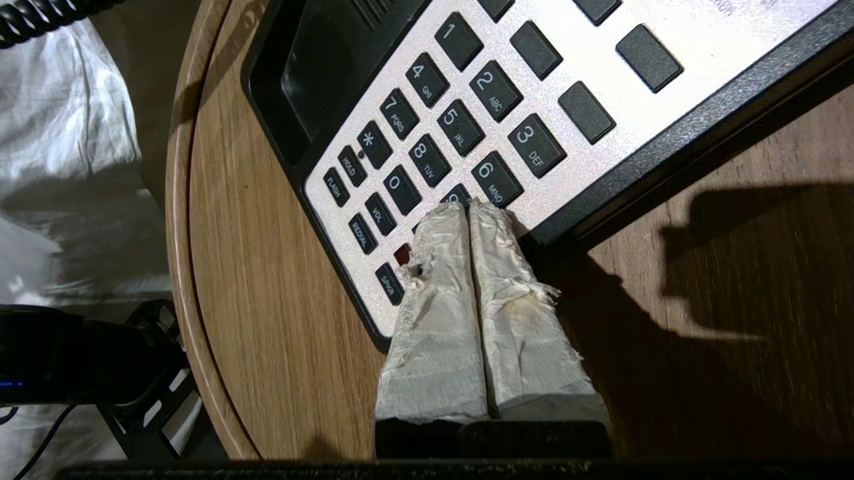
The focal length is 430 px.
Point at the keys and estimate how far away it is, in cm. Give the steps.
Position in the image: (460, 127)
Edges: (446, 108), (474, 147)
Size in pixels = sqrt((474 - 446)**2 + (147 - 108)**2) = 48 px
Physical size ~ 1.6 cm
Distance from the camera = focal length * physical size / size in pixels = 430 * 1.6 / 48 = 14.3 cm
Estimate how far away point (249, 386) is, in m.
0.264
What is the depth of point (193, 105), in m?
0.282
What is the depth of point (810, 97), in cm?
11.9
